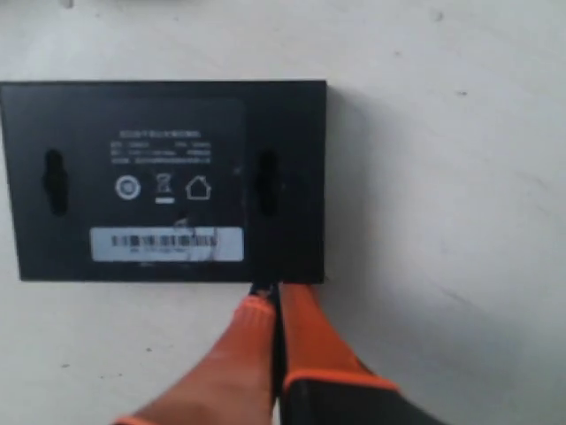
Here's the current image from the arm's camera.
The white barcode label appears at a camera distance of 114 mm.
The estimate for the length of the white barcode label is 40 mm.
